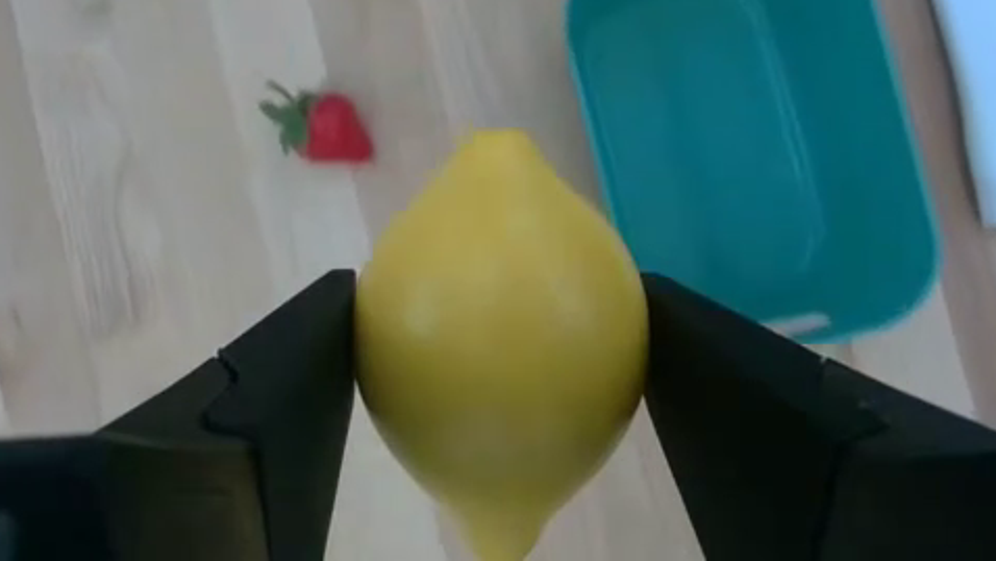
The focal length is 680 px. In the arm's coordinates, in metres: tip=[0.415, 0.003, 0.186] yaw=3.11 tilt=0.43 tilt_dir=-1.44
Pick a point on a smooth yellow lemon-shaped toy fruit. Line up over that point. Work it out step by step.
Smooth yellow lemon-shaped toy fruit: pixel (501, 357)
Going straight down, the gripper lands at: (507, 309)
Error right in the image ≈ -0.001 m
Error up in the image ≈ -0.003 m
Image right, in the arm's axes = (cos(yaw), sin(yaw)) = (cos(3.11), sin(3.11)) = (-1.000, 0.032)
Image up, in the arm's axes = (-sin(yaw), cos(yaw)) = (-0.032, -1.000)
Move = error right * image right + error up * image up = -0.001 * (-1.000, 0.032) + (-0.003) * (-0.032, -1.000) = (0.001, 0.003) m
Target = tip + move = (0.415, 0.003) + (0.001, 0.003) = (0.416, 0.006) m
Length of the move = sqrt(0.001^2 + 0.003^2) = 0.003 m
Already lined up (within 0.02 m)? 0.003 < 0.02, so yes
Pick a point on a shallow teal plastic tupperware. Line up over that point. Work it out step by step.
Shallow teal plastic tupperware: pixel (753, 113)
Going straight down, the gripper lands at: (507, 309)
Error right in the image ≈ 0.107 m
Error up in the image ≈ 0.065 m
Image right, in the arm's axes = (cos(yaw), sin(yaw)) = (cos(3.11), sin(3.11)) = (-1.000, 0.032)
Image up, in the arm's axes = (-sin(yaw), cos(yaw)) = (-0.032, -1.000)
Move = error right * image right + error up * image up = 0.107 * (-1.000, 0.032) + 0.065 * (-0.032, -1.000) = (-0.109, -0.062) m
Target = tip + move = (0.415, 0.003) + (-0.109, -0.062) = (0.306, -0.059) m
Length of the move = sqrt((-0.109)^2 + (-0.062)^2) = 0.125 m
Already lined up (within 0.02 m)? 0.125 >= 0.02, so no
